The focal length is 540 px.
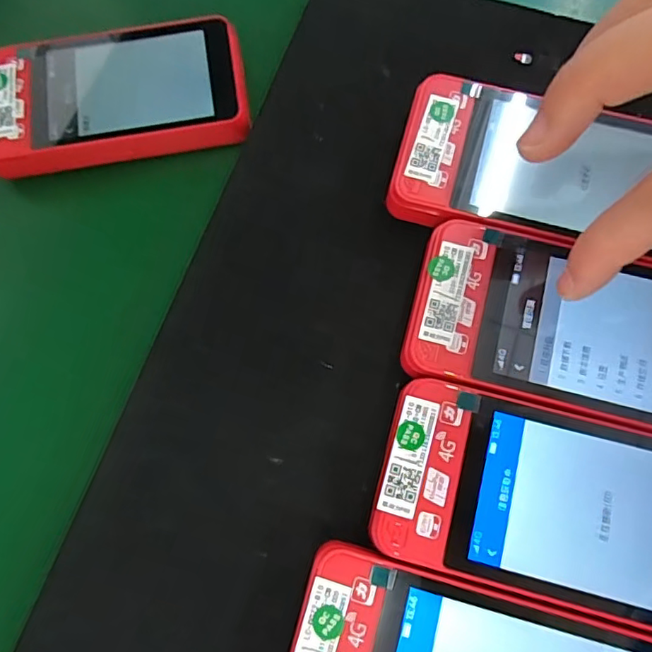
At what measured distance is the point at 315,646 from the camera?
0.542ft

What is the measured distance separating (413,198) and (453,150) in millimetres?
27

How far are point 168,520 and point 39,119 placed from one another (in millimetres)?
187

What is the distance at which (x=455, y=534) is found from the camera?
0.570ft

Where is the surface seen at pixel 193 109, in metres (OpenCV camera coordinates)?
(-0.059, -0.097, 0.244)

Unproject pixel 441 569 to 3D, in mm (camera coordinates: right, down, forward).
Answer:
(37, 77, 170)

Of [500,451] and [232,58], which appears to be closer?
[500,451]

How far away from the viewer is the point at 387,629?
166 mm

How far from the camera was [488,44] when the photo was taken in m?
0.25

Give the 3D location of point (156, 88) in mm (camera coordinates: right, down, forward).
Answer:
(-77, -108, 249)

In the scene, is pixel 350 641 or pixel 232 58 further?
pixel 232 58

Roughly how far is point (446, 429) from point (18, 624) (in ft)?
4.34

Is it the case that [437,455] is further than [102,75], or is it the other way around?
[102,75]

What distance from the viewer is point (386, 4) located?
0.26 metres

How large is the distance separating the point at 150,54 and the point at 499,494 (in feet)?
0.80

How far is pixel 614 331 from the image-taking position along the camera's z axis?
191 mm

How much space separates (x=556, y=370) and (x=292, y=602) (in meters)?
0.12

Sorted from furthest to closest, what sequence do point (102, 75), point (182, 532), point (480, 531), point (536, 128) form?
point (102, 75) → point (182, 532) → point (480, 531) → point (536, 128)

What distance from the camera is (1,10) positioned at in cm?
97.9

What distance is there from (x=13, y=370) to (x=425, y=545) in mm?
1492

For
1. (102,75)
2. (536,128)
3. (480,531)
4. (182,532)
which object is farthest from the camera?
(102,75)

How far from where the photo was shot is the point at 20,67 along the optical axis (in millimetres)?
254

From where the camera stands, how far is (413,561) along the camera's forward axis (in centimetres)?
17.1
